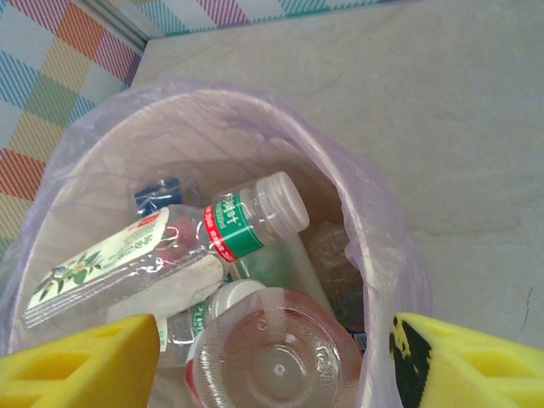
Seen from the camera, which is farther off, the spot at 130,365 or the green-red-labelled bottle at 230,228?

the green-red-labelled bottle at 230,228

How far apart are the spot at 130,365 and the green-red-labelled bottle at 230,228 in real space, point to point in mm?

127 millimeters

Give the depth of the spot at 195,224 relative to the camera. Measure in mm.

212 millimeters

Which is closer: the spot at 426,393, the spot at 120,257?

the spot at 426,393

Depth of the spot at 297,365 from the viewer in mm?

137 millimeters

